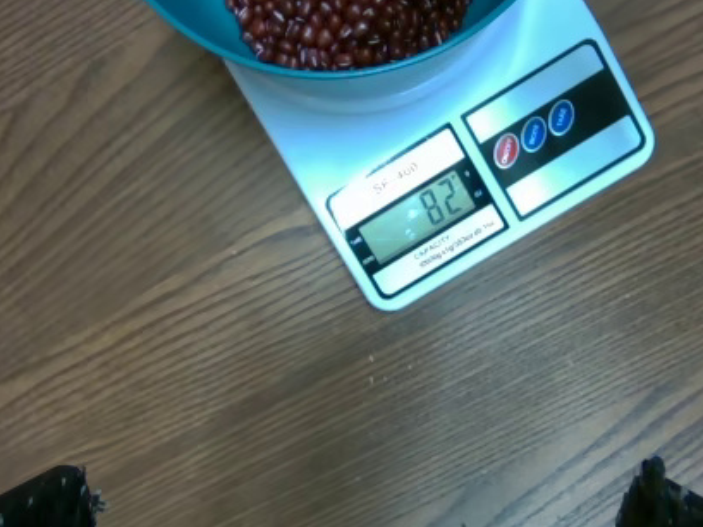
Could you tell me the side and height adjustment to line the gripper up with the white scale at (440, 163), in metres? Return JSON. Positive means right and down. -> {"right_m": 0.035, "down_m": -0.017}
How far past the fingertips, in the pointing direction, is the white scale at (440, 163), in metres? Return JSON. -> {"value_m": 0.186}
